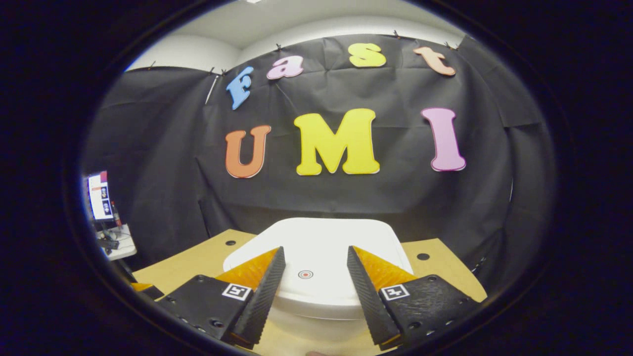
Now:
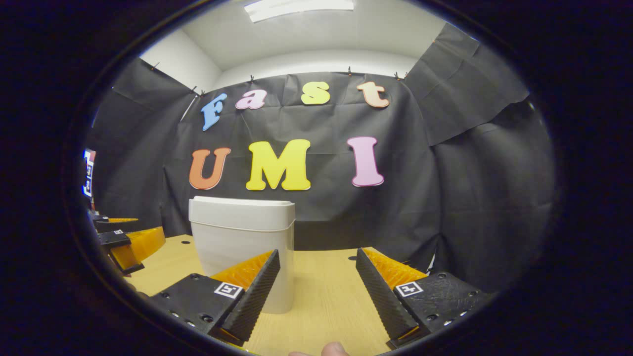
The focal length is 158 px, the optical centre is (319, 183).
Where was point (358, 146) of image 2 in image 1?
[435, 119]
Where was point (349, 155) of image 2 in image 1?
[425, 130]
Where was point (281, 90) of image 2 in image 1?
[321, 53]
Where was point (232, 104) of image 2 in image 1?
[261, 75]
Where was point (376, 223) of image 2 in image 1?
[449, 215]
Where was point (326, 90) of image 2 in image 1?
[378, 51]
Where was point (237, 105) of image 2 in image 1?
[269, 75]
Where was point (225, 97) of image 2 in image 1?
[251, 70]
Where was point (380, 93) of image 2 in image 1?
[441, 59]
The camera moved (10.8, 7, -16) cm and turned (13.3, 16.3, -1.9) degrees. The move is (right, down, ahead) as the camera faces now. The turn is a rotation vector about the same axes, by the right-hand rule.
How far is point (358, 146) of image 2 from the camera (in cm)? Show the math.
In image 1: (435, 119)
Lens distortion: too large to triangulate
Estimated depth ~ 77.6 cm
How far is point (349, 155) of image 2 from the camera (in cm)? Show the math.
In image 1: (425, 130)
Lens distortion: too large to triangulate
Estimated depth ~ 78.4 cm
